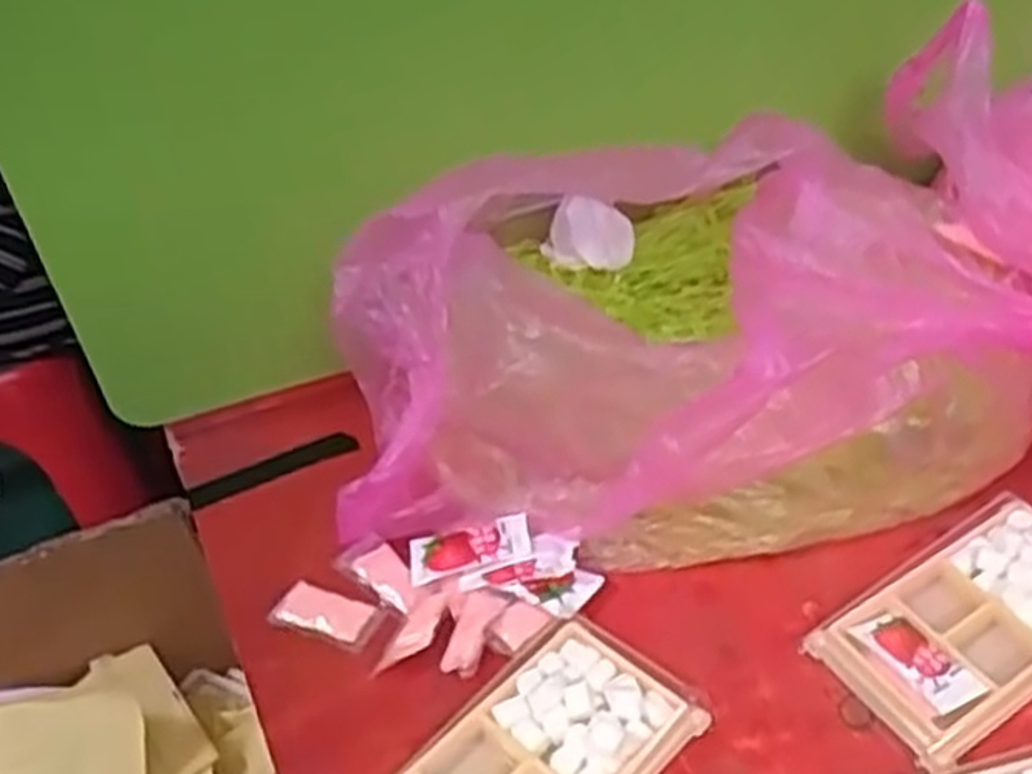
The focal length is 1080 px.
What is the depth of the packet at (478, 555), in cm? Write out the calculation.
Edges: (410, 566), (531, 535)
Real span ≈ 5.9 cm
Span in pixels = √((531 - 410)² + (566 - 535)²) = 125 px
Distance = focal length × real span / span in pixels = 1080 × 5.9 / 125 = 51.0 cm
